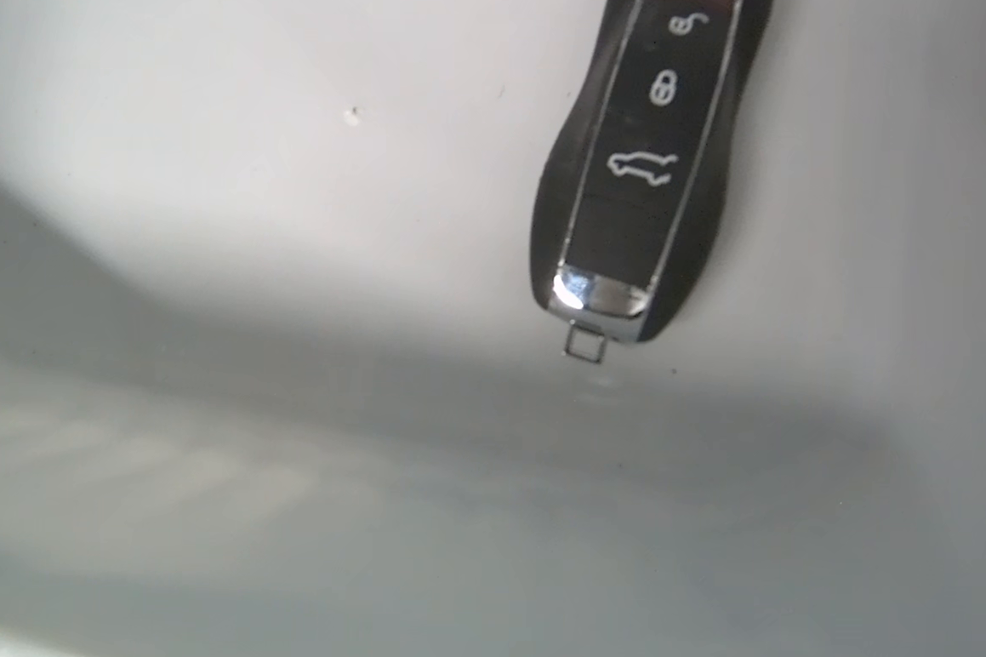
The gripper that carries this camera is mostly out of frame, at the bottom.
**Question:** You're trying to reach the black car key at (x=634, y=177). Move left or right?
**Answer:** Right.

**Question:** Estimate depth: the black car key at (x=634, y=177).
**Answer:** 99 mm.

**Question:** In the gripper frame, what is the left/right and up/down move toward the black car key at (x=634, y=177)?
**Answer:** Right 31 mm, up 60 mm.

